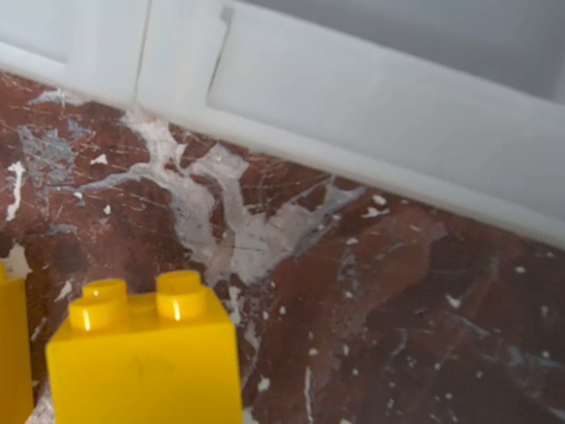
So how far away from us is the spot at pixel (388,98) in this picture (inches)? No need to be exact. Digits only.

4

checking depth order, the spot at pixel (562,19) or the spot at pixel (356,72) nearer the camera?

spot at pixel (356,72)

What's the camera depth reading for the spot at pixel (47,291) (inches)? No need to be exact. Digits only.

5

